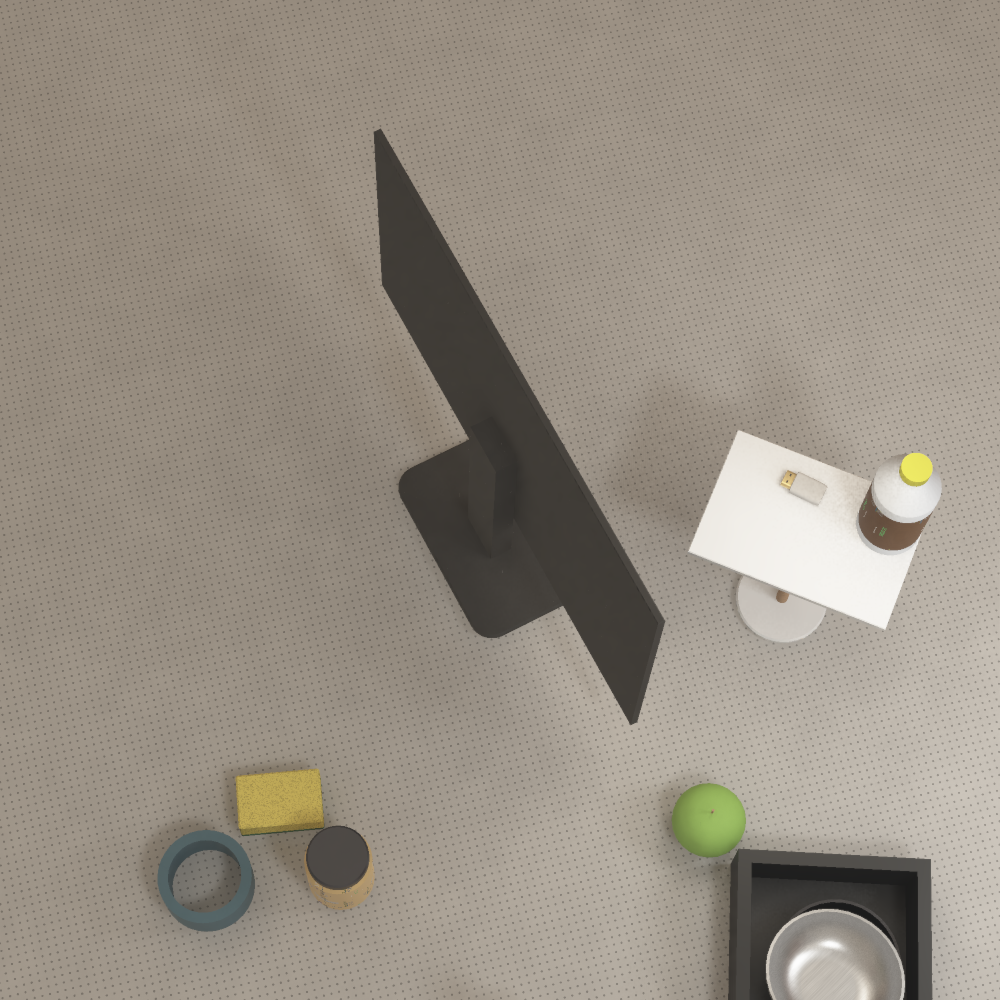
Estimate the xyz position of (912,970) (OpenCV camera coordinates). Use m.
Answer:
(0.427, 0.487, 2.580)

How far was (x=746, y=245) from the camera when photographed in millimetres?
2908

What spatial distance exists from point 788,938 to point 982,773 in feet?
0.969

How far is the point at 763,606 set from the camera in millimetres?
2747

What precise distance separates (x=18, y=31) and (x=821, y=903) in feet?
4.573

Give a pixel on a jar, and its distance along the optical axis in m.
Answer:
(339, 867), 2.534 m

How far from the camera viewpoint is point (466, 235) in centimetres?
290.5

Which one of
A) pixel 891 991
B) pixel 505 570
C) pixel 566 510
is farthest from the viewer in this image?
pixel 505 570

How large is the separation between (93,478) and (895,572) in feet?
2.958

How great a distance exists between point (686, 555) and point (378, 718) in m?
0.388

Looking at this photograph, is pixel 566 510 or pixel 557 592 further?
pixel 557 592

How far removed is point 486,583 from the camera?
274.7 centimetres

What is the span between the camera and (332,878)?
2.530 metres

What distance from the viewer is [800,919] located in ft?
8.465

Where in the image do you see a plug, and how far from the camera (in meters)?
[804,487], 2.538 meters

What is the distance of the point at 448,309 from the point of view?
8.176ft

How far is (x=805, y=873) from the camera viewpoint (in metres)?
2.616

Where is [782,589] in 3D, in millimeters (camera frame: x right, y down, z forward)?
(285, 90, 2514)

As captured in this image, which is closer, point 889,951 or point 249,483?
point 889,951
